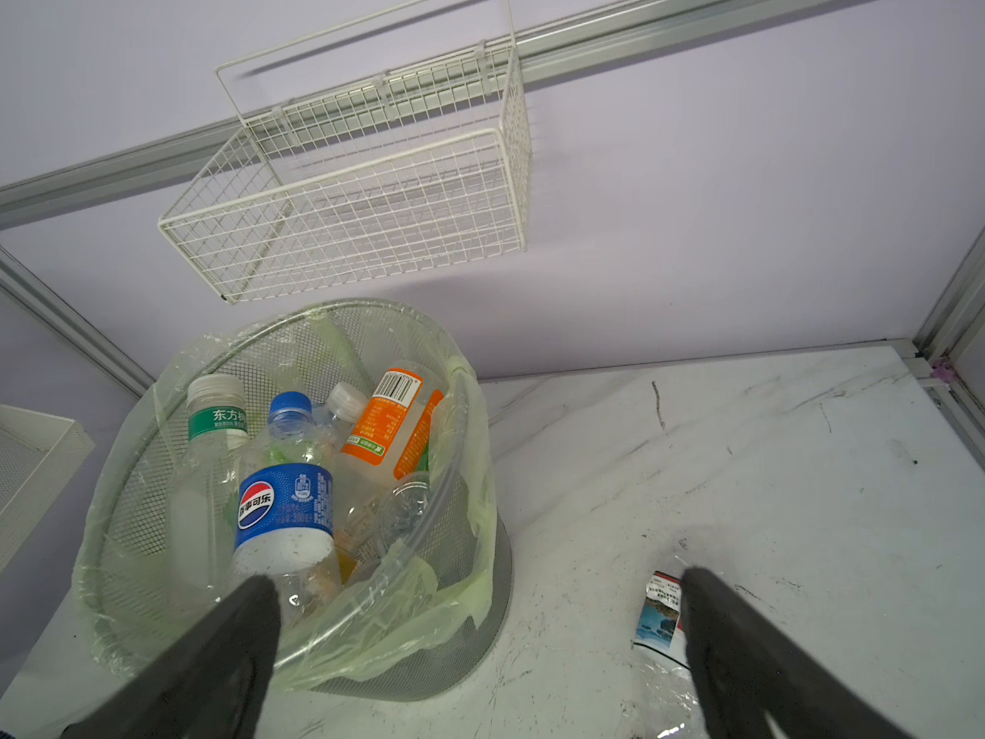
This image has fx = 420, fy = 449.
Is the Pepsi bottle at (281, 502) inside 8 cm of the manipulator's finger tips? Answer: No
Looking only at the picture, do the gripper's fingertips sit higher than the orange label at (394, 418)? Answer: No.
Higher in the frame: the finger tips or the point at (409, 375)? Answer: In the frame, the point at (409, 375) appears higher than the finger tips.
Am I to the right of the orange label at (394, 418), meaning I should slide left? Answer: Yes
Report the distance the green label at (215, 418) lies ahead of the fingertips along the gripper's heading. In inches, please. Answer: Roughly 8.0 in ahead of the tips.
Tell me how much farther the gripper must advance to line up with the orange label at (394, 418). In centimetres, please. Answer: 20.9 cm.
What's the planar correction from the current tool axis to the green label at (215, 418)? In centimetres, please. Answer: The alignment correction needed for the green label at (215, 418) in the gripper's own frame is 19.9 cm to the left and 9.7 cm down.
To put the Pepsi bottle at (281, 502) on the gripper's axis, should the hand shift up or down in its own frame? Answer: For pointing at the Pepsi bottle at (281, 502), the required vertical shift in the tool frame is down.
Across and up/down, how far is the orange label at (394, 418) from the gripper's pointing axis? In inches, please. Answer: It's 2.5 in to the left and 3.9 in down.
